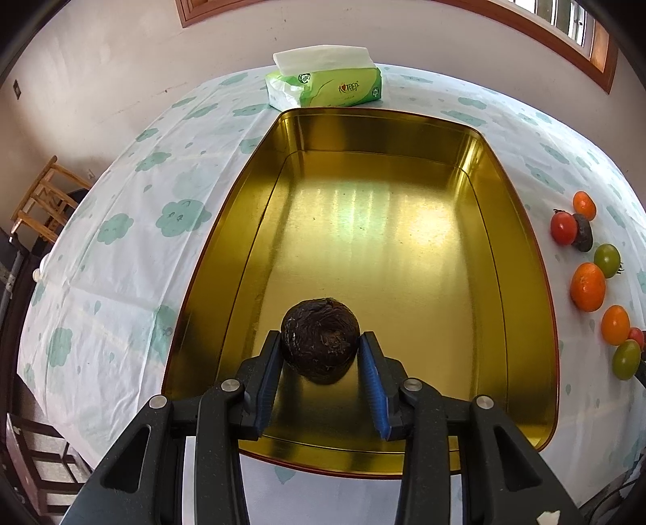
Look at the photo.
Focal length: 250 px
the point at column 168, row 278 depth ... 17 centimetres
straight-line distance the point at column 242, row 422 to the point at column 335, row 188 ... 18 centimetres
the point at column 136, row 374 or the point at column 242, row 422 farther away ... the point at column 136, row 374
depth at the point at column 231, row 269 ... 14 centimetres
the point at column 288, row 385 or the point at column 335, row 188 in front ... the point at column 288, row 385
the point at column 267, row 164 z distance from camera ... 17 centimetres
